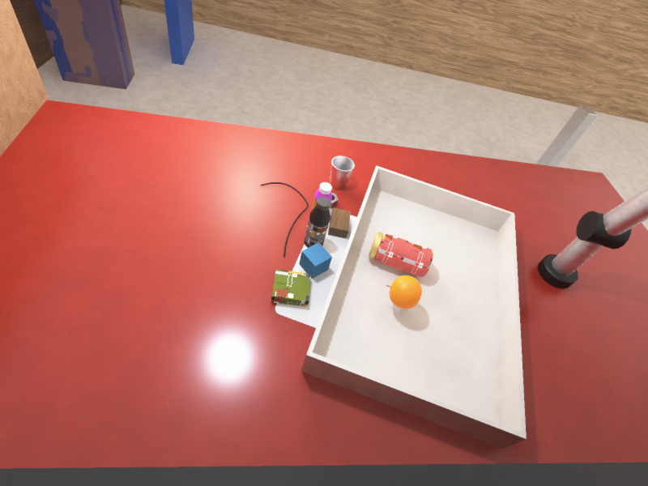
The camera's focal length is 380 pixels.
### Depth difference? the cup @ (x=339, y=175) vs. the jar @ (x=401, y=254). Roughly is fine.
About 0.15 m

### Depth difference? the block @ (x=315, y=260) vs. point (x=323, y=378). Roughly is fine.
About 0.12 m

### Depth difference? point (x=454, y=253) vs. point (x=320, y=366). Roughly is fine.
About 0.31 m

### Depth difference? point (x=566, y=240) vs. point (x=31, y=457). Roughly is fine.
About 0.55 m

